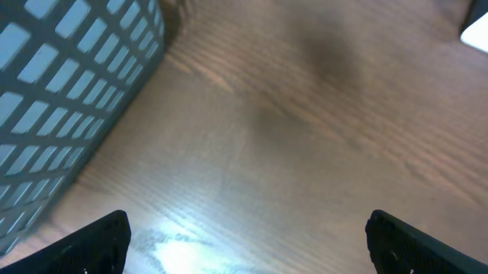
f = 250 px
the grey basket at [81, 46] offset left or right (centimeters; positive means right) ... -11.8
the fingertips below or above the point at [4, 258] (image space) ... above
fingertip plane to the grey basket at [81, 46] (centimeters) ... 11.7
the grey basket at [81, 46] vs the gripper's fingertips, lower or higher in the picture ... higher
